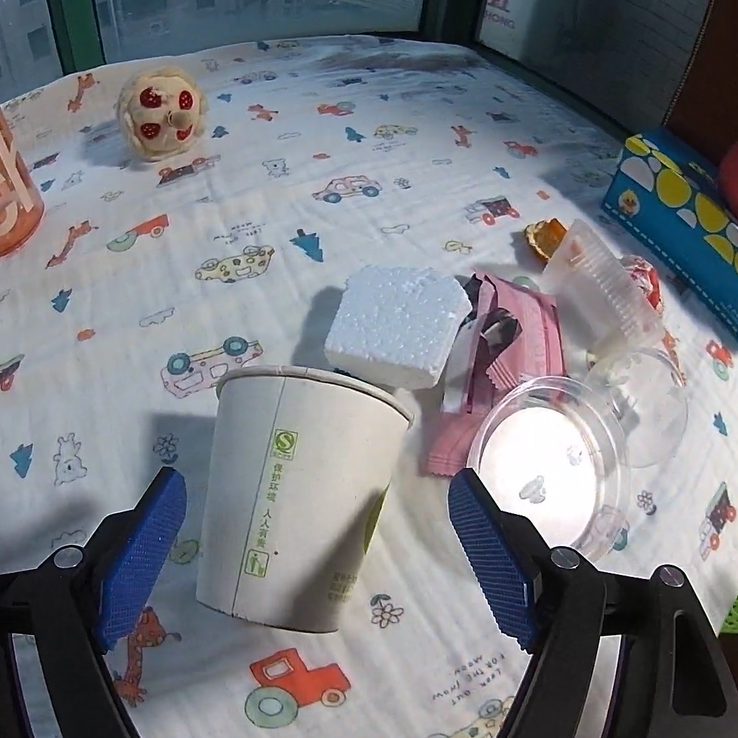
would the white paper cup at (305,450) be more than 8 cm across
(A) Yes (B) No
(B) No
Camera-to-soft printed cloth at (1,405) range?
(A) 13 cm (B) 19 cm (C) 28 cm (D) 9 cm
(B) 19 cm
The small round plush toy at (160,109) or the white paper cup at (305,450), farther from camera?
(A) the small round plush toy (B) the white paper cup
(A) the small round plush toy
What's the length of the vector from the small round plush toy at (160,109) to the soft printed cloth at (1,405)?
(A) 45 cm (B) 81 cm (C) 25 cm (D) 14 cm
(C) 25 cm
What's the distance to the white foam block at (398,321) from the camera position?
(A) 19 cm (B) 11 cm
(A) 19 cm
